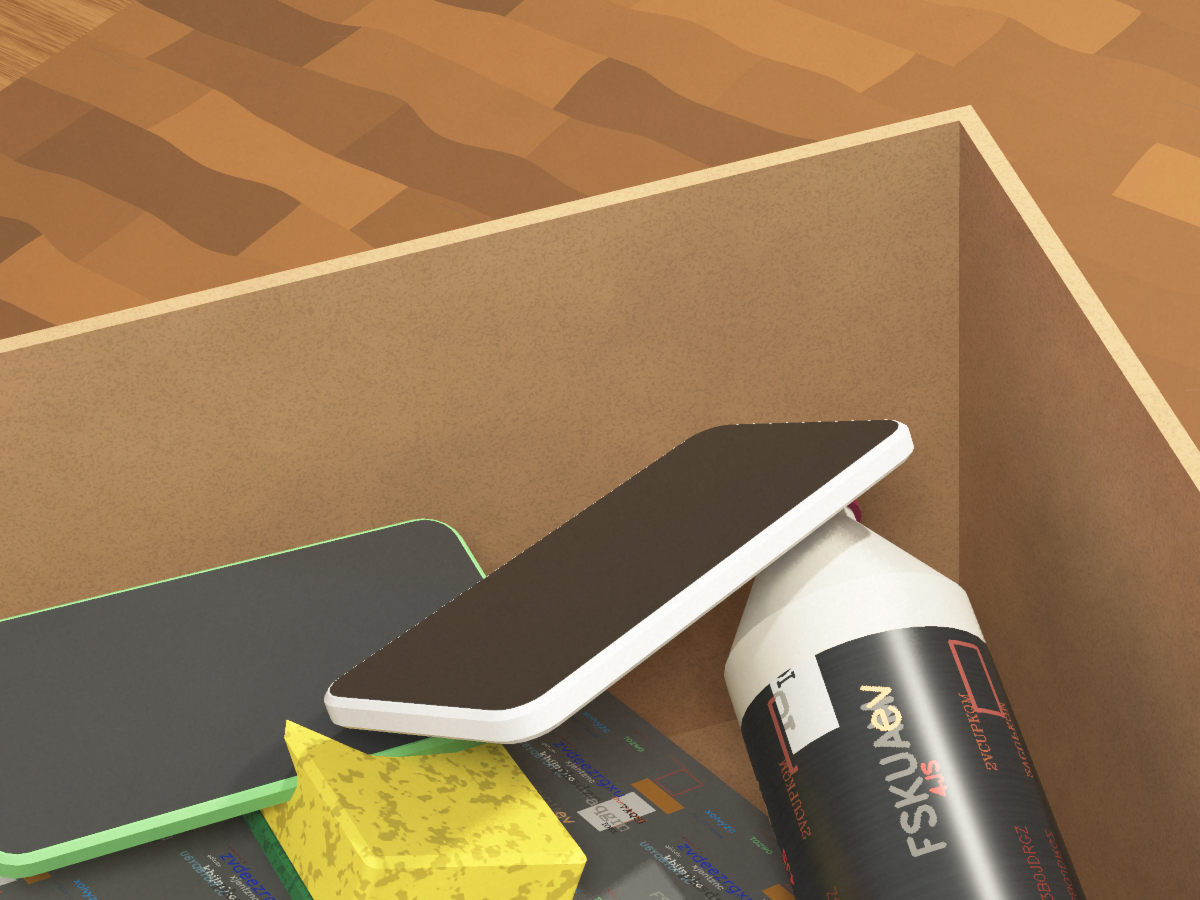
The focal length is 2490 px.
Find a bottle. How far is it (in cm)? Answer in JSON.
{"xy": [886, 732], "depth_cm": 59.2}
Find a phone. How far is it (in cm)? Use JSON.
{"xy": [615, 582], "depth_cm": 58.9}
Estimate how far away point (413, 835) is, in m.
0.580
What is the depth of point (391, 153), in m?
1.052
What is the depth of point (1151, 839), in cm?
65.9
